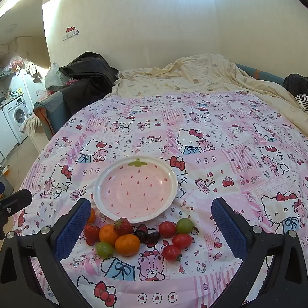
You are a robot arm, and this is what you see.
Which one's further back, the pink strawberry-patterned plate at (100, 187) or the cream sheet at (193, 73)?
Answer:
The cream sheet.
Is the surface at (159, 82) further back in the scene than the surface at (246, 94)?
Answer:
Yes.
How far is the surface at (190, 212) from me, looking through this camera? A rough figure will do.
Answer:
27 cm.
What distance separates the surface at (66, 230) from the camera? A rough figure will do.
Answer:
7 cm.
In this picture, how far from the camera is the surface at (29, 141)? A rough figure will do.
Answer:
182 cm.
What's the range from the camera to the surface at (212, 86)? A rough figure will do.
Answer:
101 cm.
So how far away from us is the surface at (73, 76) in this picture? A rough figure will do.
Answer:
99 cm.
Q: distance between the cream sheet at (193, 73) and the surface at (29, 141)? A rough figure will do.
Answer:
261 cm.
